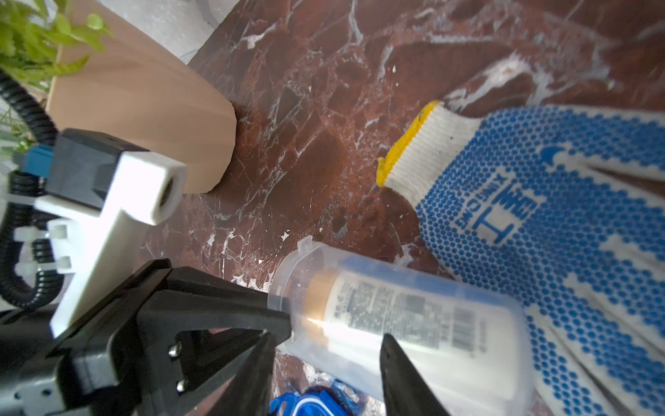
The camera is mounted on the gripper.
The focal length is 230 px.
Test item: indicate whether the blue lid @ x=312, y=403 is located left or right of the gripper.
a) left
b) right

a

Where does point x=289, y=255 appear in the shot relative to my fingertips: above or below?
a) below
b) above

b

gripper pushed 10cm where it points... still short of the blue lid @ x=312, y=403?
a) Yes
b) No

b

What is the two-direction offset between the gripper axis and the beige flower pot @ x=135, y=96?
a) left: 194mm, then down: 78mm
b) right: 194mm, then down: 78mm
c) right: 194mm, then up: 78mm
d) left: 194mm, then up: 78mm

d

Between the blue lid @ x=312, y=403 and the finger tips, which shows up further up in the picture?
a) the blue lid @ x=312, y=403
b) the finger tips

b

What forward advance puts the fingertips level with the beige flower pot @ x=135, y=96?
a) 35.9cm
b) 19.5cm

b

